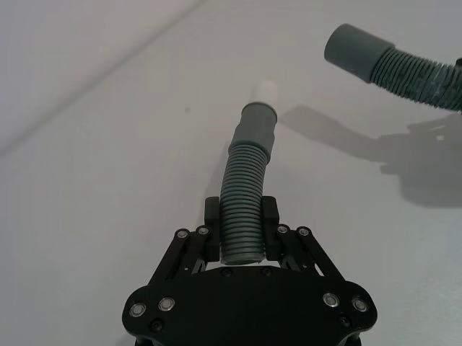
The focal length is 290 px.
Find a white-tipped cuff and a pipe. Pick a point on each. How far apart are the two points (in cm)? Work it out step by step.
White-tipped cuff: pixel (255, 132), depth ~ 16.2 cm
Pipe: pixel (245, 189), depth ~ 14.6 cm
Gap across the image ~ 3.2 cm
Depth gap = 16.2 - 14.6 = 1.6 cm
Total distance = sqrt(gap across the image**2 + depth gap**2) = sqrt(3.2**2 + 1.6**2) = 3.6 cm
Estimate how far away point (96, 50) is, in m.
0.35
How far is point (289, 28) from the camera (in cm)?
35.2
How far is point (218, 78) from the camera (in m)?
0.29
